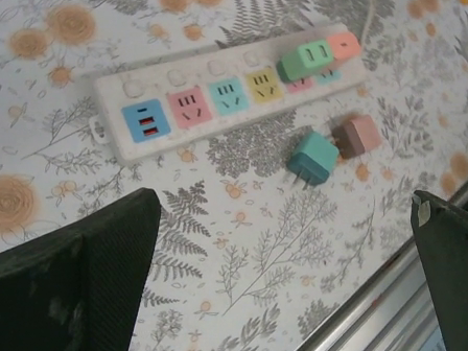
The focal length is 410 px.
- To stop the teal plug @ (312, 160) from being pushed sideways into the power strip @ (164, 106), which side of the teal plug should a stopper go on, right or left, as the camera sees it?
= left
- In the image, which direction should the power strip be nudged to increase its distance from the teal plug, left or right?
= left
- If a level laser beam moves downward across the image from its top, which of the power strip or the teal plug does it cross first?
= the power strip
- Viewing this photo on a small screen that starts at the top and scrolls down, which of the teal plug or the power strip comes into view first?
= the power strip
